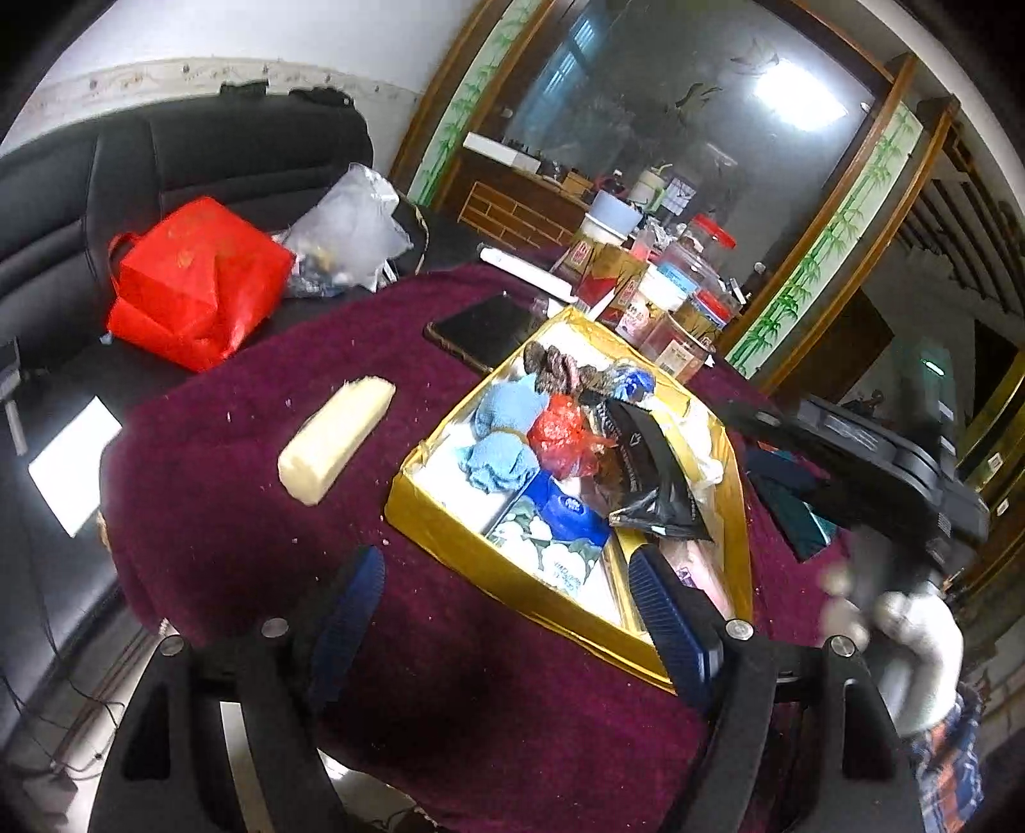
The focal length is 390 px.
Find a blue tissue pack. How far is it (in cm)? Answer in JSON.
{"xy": [558, 532], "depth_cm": 19.5}
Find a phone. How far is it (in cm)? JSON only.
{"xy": [481, 327], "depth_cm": 34.7}
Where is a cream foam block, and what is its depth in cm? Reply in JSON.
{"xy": [337, 439], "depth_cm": 17.9}
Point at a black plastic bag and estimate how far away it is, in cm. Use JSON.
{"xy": [654, 475], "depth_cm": 21.6}
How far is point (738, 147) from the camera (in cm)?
94.0
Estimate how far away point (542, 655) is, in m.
0.17
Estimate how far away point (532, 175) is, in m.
1.17
